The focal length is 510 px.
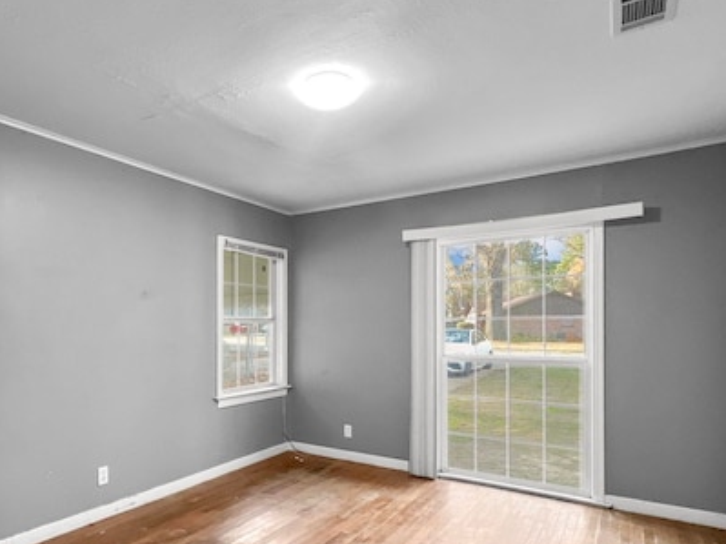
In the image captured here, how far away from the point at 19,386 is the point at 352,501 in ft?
7.99

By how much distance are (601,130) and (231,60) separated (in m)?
2.33

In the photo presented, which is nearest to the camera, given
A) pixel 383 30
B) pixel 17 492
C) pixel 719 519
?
pixel 383 30

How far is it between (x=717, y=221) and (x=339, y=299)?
9.40ft

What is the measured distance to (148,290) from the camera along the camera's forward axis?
11.9 ft

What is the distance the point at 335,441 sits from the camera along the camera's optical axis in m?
4.94

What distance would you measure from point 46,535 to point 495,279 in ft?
12.4

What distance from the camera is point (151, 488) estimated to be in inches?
138

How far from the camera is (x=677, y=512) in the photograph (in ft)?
12.2

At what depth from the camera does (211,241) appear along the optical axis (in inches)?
169

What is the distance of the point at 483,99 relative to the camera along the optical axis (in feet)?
9.51

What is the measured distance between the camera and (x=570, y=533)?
11.1ft

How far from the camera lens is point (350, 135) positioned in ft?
10.9

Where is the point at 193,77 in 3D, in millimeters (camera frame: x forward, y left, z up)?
(2453, 833, 932)

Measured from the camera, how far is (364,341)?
4.89 meters

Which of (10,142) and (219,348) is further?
(219,348)

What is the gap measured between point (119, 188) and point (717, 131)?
3879 mm

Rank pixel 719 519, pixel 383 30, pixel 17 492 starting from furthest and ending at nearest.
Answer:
1. pixel 719 519
2. pixel 17 492
3. pixel 383 30

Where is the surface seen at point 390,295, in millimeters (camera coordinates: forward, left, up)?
(4818, -209, -237)

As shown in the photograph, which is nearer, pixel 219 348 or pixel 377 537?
pixel 377 537

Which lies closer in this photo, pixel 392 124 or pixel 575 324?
pixel 392 124

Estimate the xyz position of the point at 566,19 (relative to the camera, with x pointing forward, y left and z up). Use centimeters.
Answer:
(221, -75, 96)

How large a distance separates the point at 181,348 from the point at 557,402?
2.96 meters
